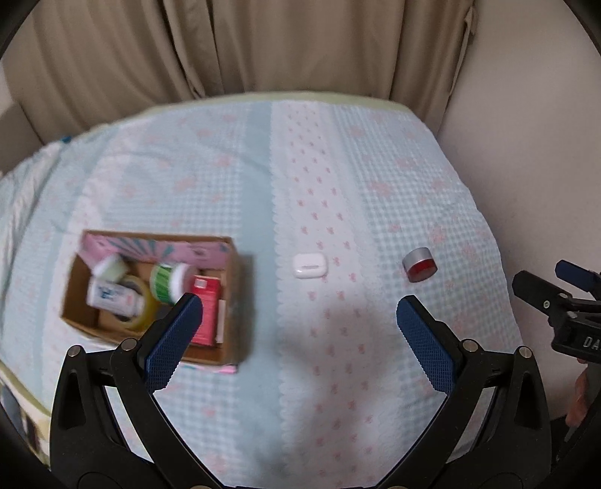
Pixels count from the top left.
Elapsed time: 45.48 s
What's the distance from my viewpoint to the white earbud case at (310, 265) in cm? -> roughly 37.1 centimetres
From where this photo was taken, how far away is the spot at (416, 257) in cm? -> roughly 34.6 centimetres
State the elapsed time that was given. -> The elapsed time given is 45.48 s.
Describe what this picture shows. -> A black gripper with two blue-padded jaws is held over a bed with a pale blue and pink patterned cover, on which sit an open box of assorted items, a small white rounded case and a red and silver cylinder.
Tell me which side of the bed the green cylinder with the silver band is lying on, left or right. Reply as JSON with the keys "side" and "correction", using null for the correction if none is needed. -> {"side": "right", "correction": "The cylinder with the silver band is red, not green."}
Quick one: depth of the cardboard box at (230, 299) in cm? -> roughly 27.4 centimetres
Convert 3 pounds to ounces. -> 3 pounds is equal to 48 ounces.
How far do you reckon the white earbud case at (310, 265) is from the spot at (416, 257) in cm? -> roughly 17.6 centimetres
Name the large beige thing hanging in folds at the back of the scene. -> A curtain
